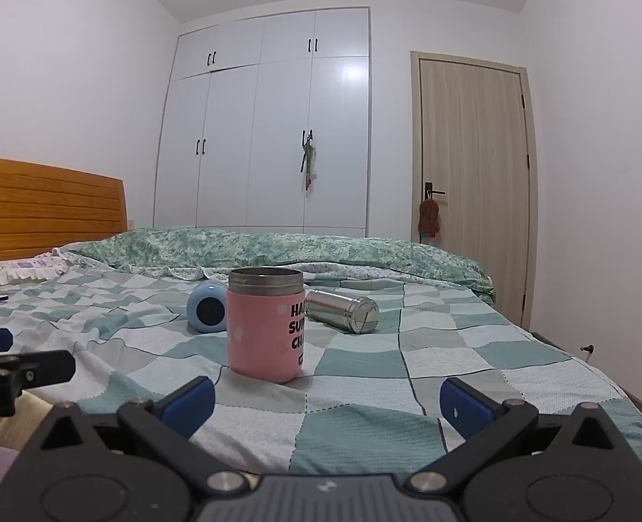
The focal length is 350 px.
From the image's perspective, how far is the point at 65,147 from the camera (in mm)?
1596

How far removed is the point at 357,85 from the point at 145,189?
178.1 centimetres

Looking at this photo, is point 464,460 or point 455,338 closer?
point 464,460

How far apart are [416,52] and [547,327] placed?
213.9 cm

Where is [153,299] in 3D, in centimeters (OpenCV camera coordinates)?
(-39.7, 8.2, 75.2)

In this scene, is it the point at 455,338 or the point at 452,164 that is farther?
the point at 452,164

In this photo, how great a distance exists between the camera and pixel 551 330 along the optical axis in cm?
182.6

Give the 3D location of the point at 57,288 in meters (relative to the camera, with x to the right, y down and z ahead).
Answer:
(-0.833, 0.060, 0.859)

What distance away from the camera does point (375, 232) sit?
2.29m

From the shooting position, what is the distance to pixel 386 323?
0.59 meters

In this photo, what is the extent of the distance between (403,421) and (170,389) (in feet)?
0.69

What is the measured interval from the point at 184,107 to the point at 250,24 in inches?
35.20

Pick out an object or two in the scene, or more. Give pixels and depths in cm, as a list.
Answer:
- steel cup (343,310): 57.8 cm

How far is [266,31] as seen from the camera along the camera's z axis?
2357mm

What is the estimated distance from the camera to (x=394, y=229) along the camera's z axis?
226.4cm

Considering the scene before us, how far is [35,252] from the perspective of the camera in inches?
52.48

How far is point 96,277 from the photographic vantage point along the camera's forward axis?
102.0 cm

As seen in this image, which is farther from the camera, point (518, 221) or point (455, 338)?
point (518, 221)
